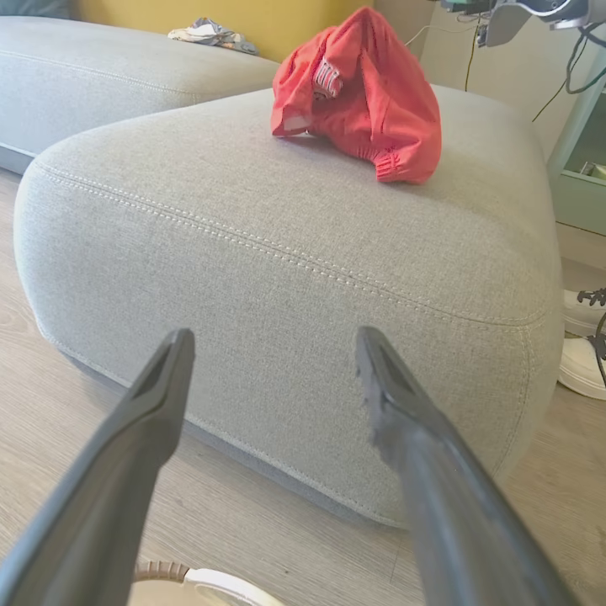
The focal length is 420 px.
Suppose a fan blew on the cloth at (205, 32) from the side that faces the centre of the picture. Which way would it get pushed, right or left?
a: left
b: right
a
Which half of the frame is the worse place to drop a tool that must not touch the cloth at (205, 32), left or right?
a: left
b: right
a
